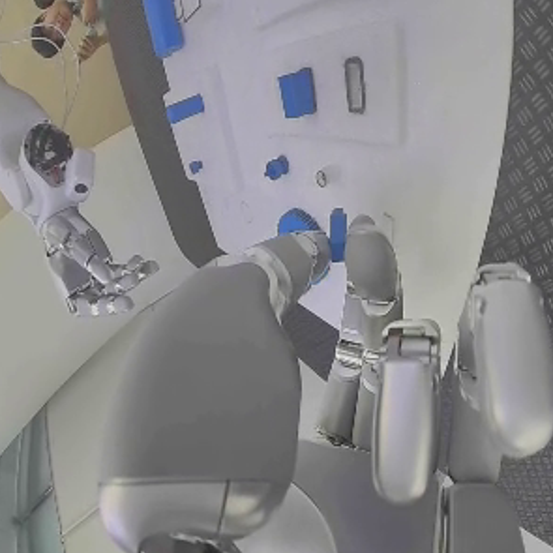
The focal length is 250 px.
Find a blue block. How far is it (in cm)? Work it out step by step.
Position in the image: (297, 90)
Edge pixels: (294, 71), (302, 116)
Apparent size = √((302 - 294)² + (116 - 71)²) = 46 px
Physical size ≈ 2.2 cm
Distance from the camera = focal length × physical size / apparent size = 250 × 2.2 / 46 = 12.0 cm
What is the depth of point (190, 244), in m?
0.58
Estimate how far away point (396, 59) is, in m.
0.09
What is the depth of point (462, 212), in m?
0.12
